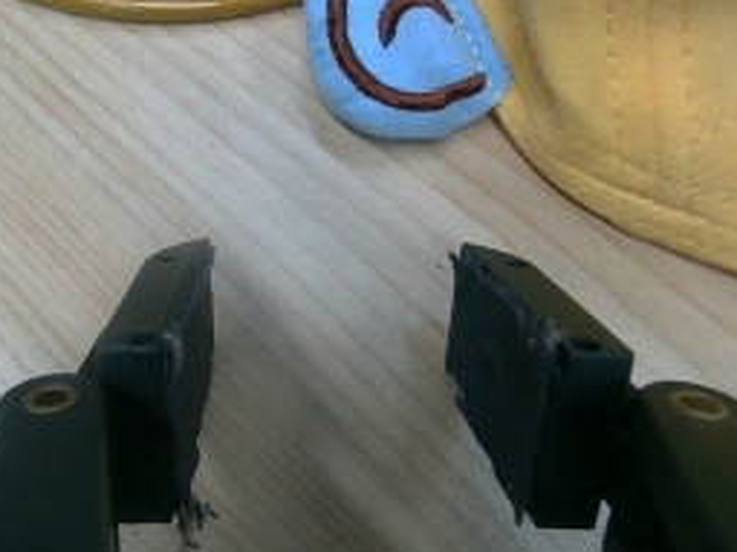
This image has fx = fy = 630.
<question>Along the viewing direction, how far away is the surface at (429, 356)? Report lengths in cm. No need to be exact. Format: JSON</question>
<answer>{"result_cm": 12}</answer>
<question>How much distance separates the camera from the hat seen at (700, 82)? Report lengths in cm. No need to be exact. Format: JSON</question>
<answer>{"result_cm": 11}</answer>
<question>Give the 3D distance separating the hat seen at (700, 82) and the surface at (429, 356). Report lengths in cm. No need to be exact. Format: JSON</question>
<answer>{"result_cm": 6}</answer>
